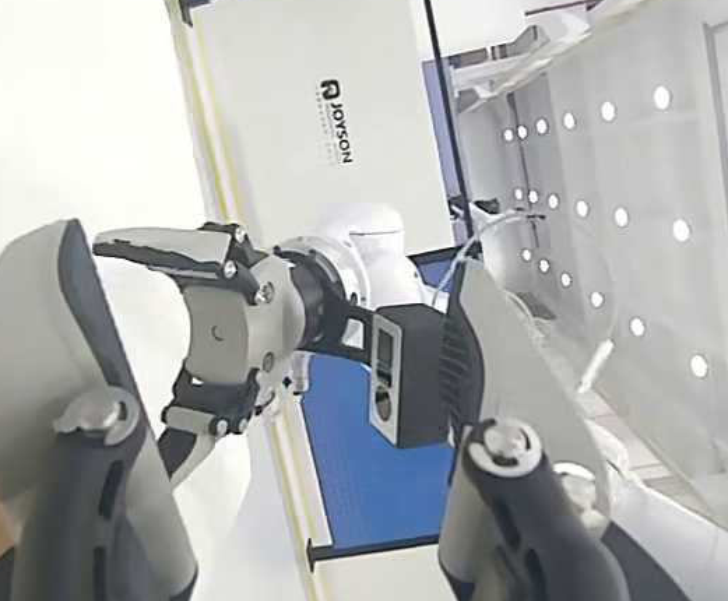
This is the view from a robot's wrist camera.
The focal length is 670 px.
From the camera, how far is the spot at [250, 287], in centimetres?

33.2

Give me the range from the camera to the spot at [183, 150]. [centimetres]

72.7

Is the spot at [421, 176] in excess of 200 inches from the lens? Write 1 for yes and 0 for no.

0

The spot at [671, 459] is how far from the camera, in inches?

265.6

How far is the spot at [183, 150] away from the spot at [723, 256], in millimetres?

6079

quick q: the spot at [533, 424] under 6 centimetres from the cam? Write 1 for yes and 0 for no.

0

